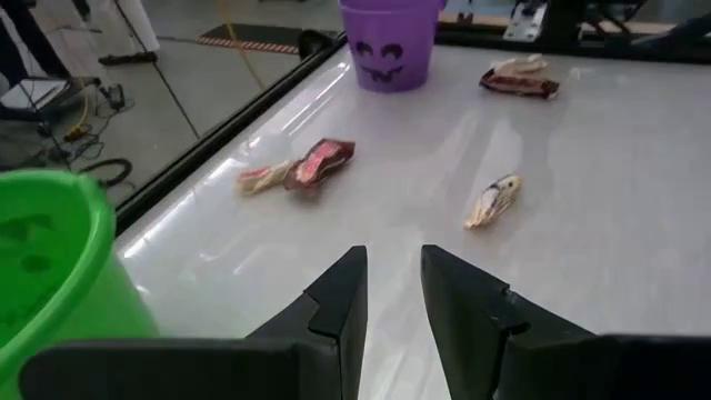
the red-brown Payday bar @ (329, 155)_width ... 3 cm
the red-brown Payday bar @ (329, 155) camera depth ... 40 cm
